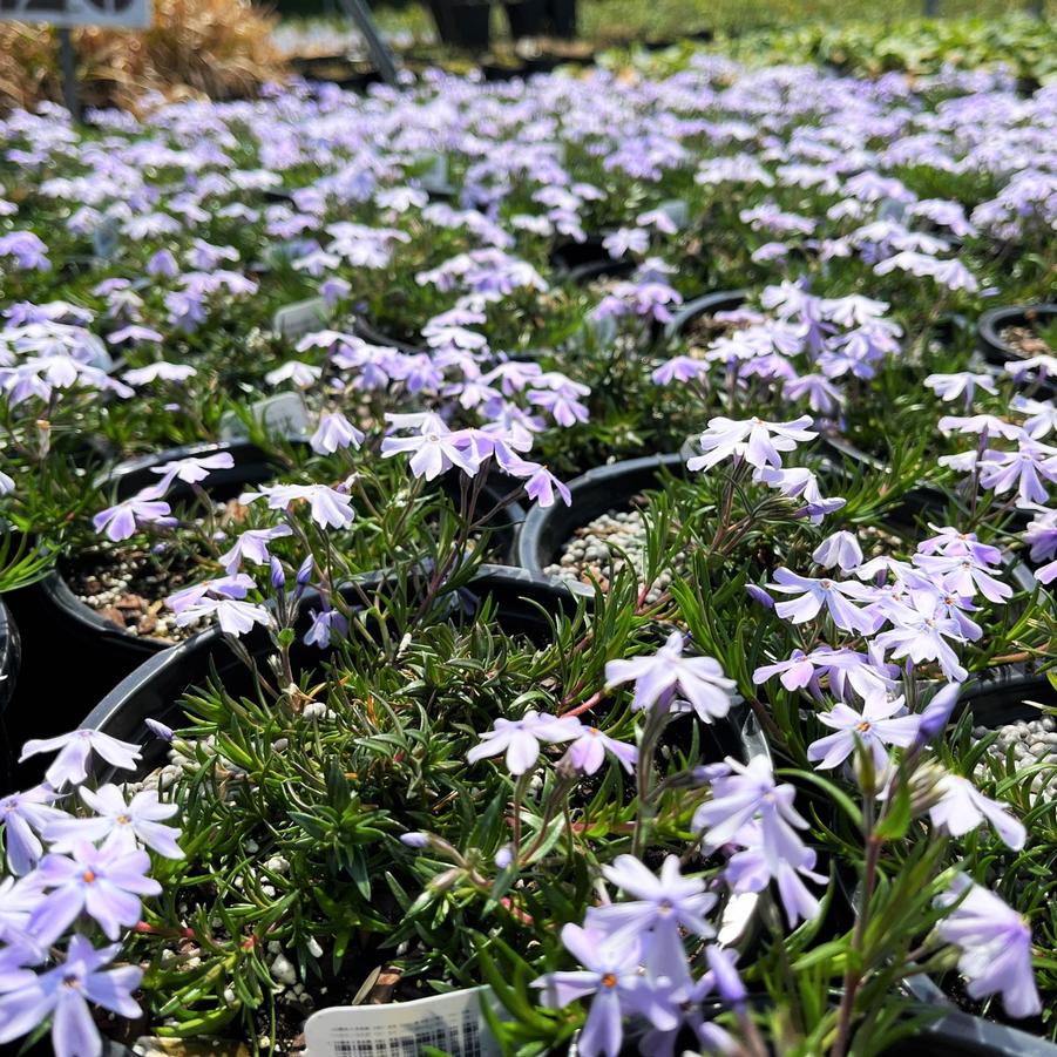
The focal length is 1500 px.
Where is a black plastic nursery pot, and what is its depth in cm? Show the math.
Position in the image: (236, 678)
Edges: (142, 664), (757, 725)
Size in the image = sqrt((757 - 142)^2 + (725 - 664)^2) = 618 px
Real size: about 14.9 cm
Depth = focal length * real size / size in the image = 1500 * 14.9 / 618 = 36.2 cm
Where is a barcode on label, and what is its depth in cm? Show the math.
Position in the image: (404, 1028)
Edges: (305, 1035), (486, 1023)
Size in the image = sqrt((486 - 305)^2 + (1035 - 1023)^2) = 181 px
Real size: about 3.4 cm
Depth = focal length * real size / size in the image = 1500 * 3.4 / 181 = 28.2 cm
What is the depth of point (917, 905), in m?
0.268
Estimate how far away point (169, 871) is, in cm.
31.2
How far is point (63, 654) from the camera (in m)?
0.407
